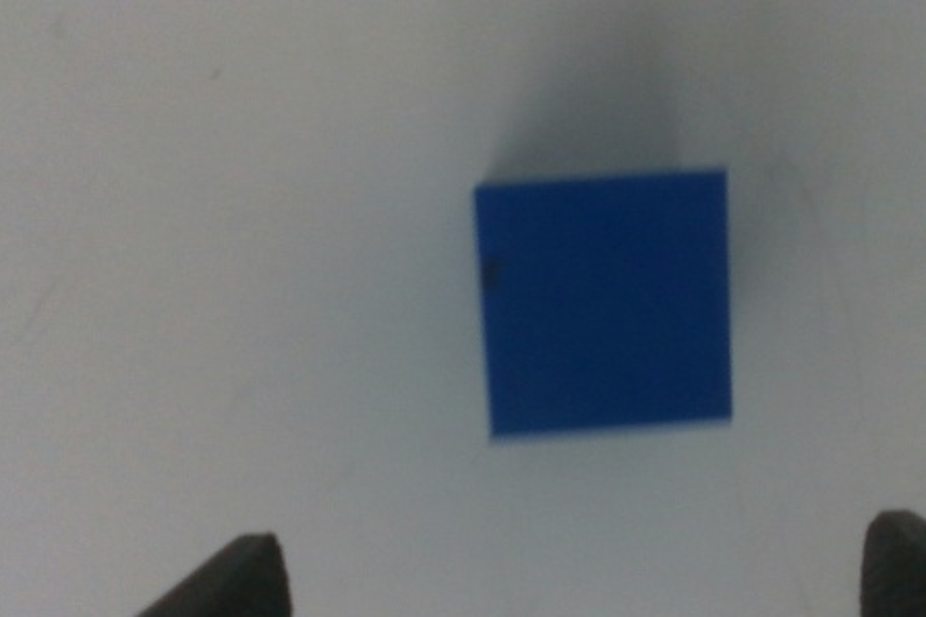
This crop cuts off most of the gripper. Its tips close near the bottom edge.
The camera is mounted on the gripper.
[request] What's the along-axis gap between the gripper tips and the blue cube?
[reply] 76 millimeters
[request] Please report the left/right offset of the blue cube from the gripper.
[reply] 6 millimeters right
